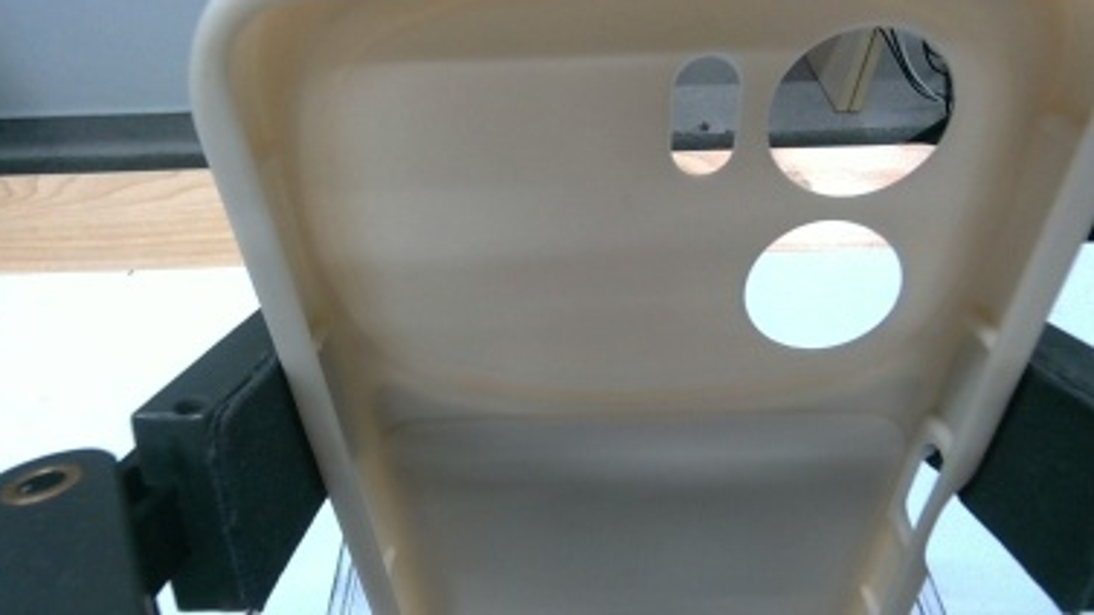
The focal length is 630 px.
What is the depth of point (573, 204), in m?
0.063
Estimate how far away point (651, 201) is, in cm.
6.3
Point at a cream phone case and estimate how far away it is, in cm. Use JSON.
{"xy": [657, 282], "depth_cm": 6.8}
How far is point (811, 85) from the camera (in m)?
1.522
